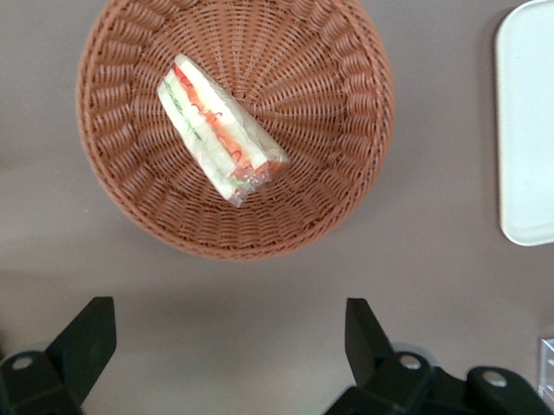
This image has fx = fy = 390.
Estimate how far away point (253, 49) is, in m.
0.38
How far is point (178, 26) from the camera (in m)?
0.38
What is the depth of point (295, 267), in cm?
46.9
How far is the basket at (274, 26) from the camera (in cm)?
35.9
